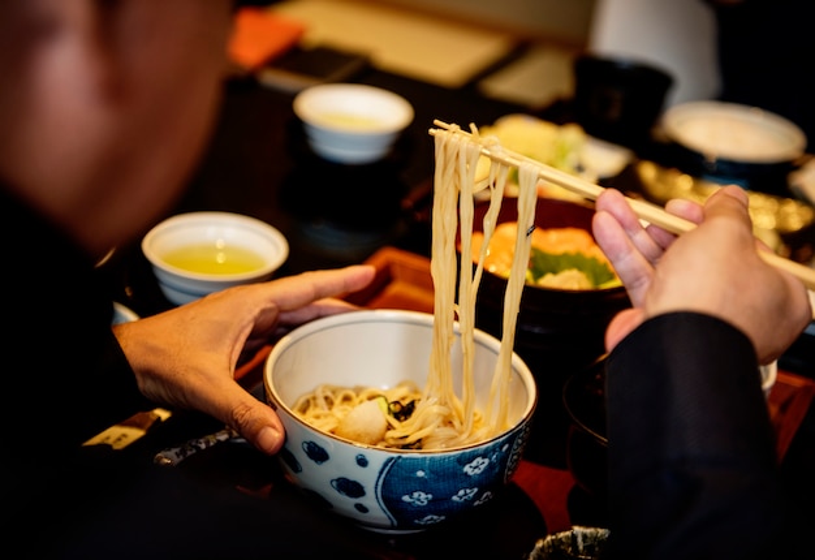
### Work out which of the cup of green tea at (211, 253) and the ceramic bowl at (384, 469) is closer to the camera.
A: the cup of green tea
B: the ceramic bowl
B

### Work out which of the small dish at (734, 132) and the bowl rim at (393, 319) is closer to the camera.
A: the bowl rim
B: the small dish
A

### Work out which of the blurred dish in background at (556, 150) and the point at (736, 5) is closer to the camera.
A: the blurred dish in background at (556, 150)
B: the point at (736, 5)
A

### Work out which of the point at (180, 423) and the point at (110, 112) is closer to the camera.
A: the point at (180, 423)
B: the point at (110, 112)
B

